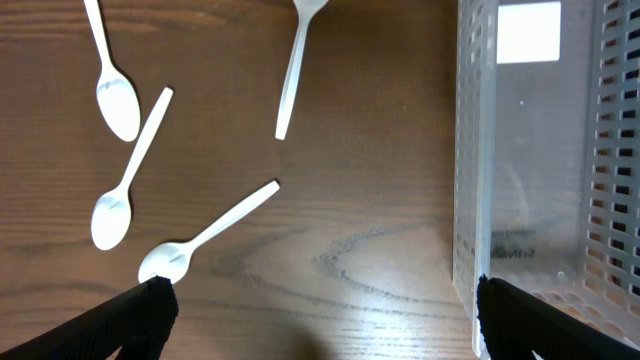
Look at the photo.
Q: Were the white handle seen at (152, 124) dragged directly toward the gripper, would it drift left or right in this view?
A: right
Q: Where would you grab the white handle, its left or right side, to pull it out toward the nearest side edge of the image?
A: left
